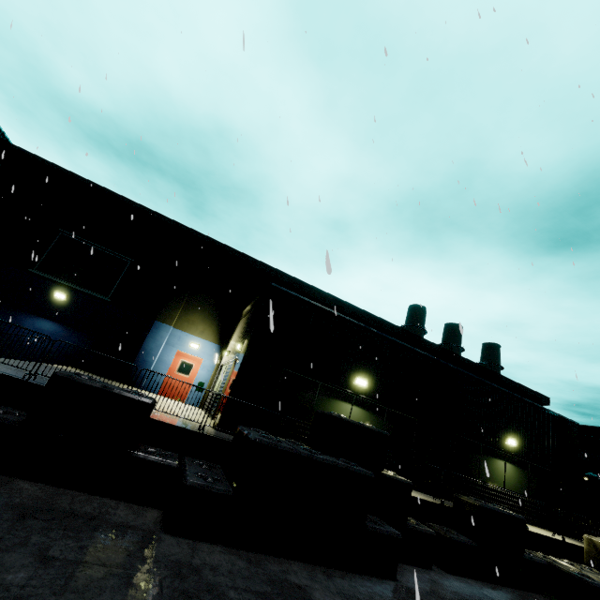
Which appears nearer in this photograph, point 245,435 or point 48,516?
point 48,516

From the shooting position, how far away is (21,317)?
14.7 m

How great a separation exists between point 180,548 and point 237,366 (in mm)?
5541

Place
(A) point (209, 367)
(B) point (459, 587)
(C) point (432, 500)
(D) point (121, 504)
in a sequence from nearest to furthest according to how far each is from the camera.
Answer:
(D) point (121, 504) < (B) point (459, 587) < (C) point (432, 500) < (A) point (209, 367)

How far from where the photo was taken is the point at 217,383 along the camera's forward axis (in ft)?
52.1

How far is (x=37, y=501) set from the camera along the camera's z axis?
189 inches

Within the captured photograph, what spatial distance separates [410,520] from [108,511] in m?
7.50

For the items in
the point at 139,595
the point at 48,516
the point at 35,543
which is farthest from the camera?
the point at 48,516

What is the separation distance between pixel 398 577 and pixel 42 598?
6698 millimetres

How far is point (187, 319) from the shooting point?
17.2m

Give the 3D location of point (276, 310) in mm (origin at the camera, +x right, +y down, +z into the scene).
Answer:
(-842, 380, 10570)

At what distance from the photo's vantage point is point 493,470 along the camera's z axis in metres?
12.8

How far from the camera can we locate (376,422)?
37.2 ft

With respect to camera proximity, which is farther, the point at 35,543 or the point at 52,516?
the point at 52,516

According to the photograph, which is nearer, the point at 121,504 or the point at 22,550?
the point at 22,550

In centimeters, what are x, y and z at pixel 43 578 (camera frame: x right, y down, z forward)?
(-282, 307, 330)

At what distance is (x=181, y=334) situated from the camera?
16.9 m

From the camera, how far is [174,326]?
16875 millimetres

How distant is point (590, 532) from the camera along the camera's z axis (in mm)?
11711

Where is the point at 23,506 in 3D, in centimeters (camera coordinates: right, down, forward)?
(-416, 312, 452)

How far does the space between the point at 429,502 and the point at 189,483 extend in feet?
25.4

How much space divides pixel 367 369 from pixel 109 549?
29.9 ft

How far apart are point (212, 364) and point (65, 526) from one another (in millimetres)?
12844
